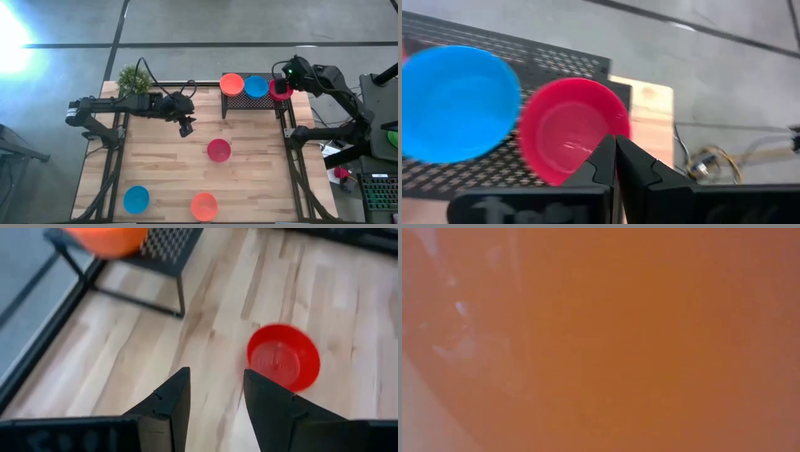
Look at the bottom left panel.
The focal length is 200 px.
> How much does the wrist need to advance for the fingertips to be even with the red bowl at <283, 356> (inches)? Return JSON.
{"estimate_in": 9.4}
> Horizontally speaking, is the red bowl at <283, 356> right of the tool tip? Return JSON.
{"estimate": true}
